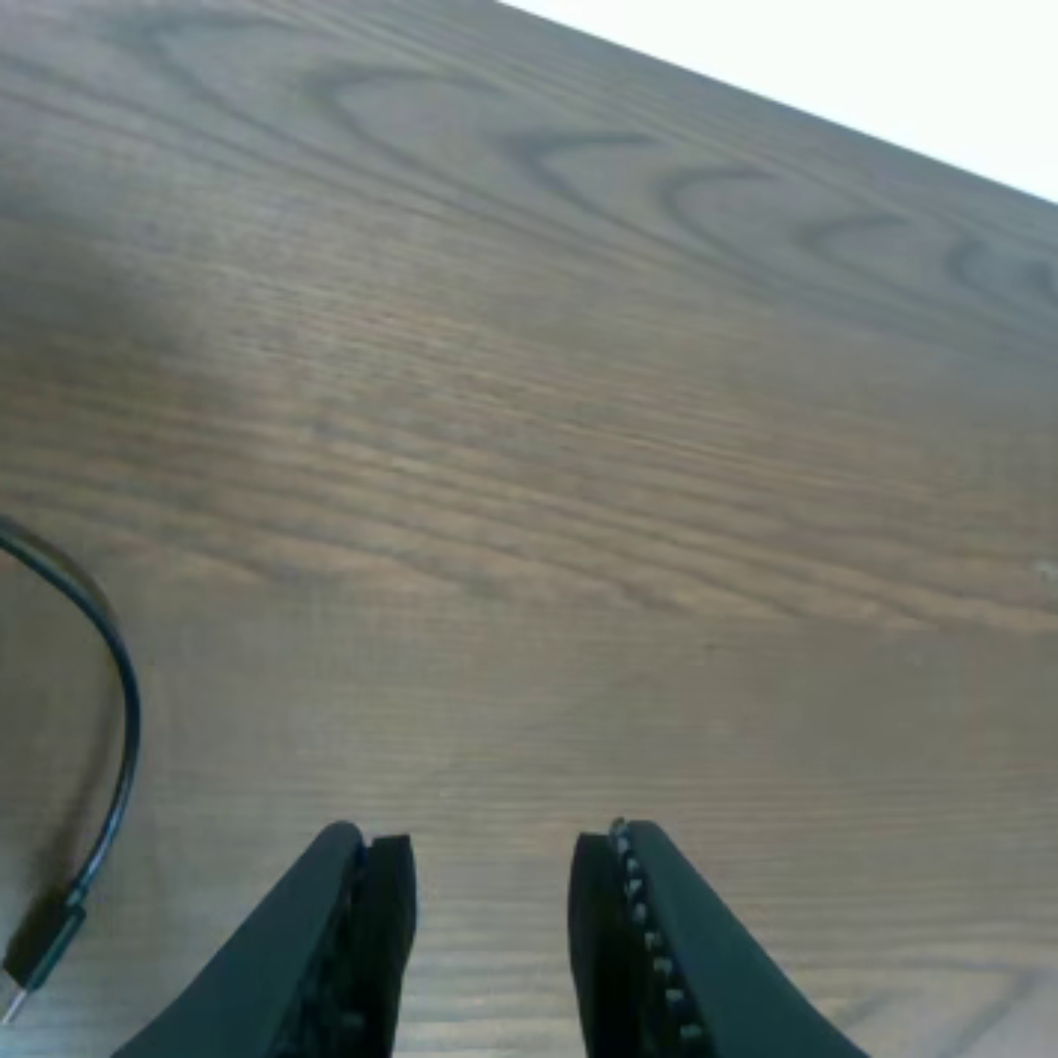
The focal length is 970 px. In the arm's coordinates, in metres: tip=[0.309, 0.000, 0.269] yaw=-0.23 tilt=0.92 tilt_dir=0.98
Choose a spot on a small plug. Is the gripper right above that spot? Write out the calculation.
Small plug: pixel (54, 919)
Where the gripper would land: (138, 905)
Offset right in the picture ~ -0.027 m
Offset up in the picture ~ -0.005 m
Picture right, in the arm's axes = (cos(yaw), sin(yaw)) = (cos(-0.23), sin(-0.23)) = (0.974, -0.228)
Picture up, in the arm's axes = (-sin(yaw), cos(yaw)) = (0.228, 0.974)
Move = offset right * picture right + offset up * picture up = -0.027 * (0.974, -0.228) + (-0.005) * (0.228, 0.974) = (-0.027, 0.001) m
Goal = tip + move = (0.309, 0.000) + (-0.027, 0.001) = (0.282, 0.001) m
Distance to move = sqrt((-0.027)**2 + 0.001**2) = 0.027 m
Lined up (within 0.02 m)? 0.027 >= 0.02, so no
